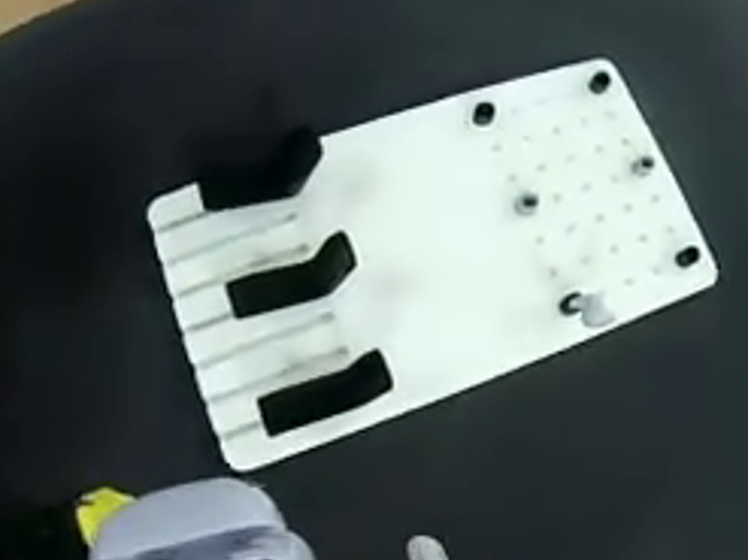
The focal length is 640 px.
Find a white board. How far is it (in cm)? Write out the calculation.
Position in the image: (483, 228)
Opposite edges: (382, 120), (477, 382)
Apparent size = sqrt((477 - 382)**2 + (382 - 120)**2) = 279 px
Real size ~ 15.6 cm
Depth = focal length * real size / apparent size = 640 * 15.6 / 279 = 35.8 cm
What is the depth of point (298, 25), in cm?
36.2
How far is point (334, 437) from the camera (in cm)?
32.4
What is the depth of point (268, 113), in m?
0.351
